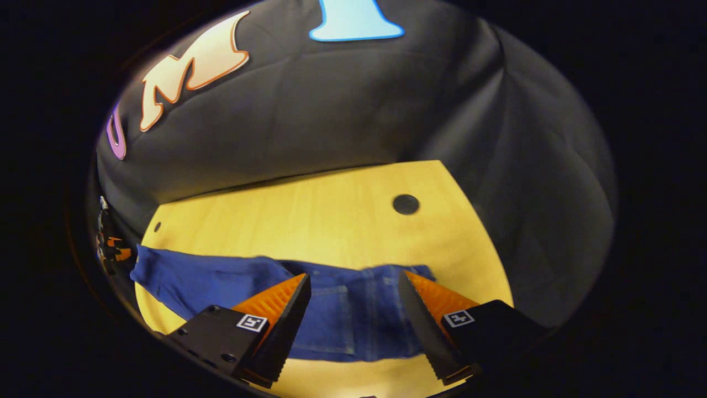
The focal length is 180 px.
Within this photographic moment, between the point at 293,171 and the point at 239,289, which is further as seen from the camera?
the point at 293,171

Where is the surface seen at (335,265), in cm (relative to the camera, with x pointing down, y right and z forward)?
(10.8, -2.9, 25.8)

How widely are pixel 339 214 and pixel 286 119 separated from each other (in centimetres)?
21.6

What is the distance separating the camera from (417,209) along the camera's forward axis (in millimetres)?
320

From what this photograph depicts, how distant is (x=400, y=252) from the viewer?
10.37 inches

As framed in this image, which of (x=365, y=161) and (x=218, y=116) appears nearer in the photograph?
(x=218, y=116)

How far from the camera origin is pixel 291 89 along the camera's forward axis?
0.207 m

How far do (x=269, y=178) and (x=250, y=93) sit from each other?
226 mm

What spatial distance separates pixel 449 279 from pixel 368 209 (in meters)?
0.202

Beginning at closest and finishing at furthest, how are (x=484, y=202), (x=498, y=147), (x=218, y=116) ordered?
(x=218, y=116) → (x=498, y=147) → (x=484, y=202)

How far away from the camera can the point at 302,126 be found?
10.59 inches

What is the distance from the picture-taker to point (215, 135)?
23.1 centimetres

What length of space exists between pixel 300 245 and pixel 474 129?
0.458 metres

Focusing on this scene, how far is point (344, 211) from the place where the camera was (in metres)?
0.333

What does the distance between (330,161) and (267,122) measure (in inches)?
6.38

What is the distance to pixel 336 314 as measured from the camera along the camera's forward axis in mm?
192

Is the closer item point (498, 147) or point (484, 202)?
point (498, 147)

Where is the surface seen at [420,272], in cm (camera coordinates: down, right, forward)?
(11.0, 9.4, 22.0)

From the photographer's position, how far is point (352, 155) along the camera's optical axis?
0.356 metres

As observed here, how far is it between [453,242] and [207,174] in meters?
0.532

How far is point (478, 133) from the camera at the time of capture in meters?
0.313

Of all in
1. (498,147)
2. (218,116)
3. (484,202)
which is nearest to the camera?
(218,116)

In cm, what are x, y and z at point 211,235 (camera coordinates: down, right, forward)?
(8.4, -32.9, 30.6)
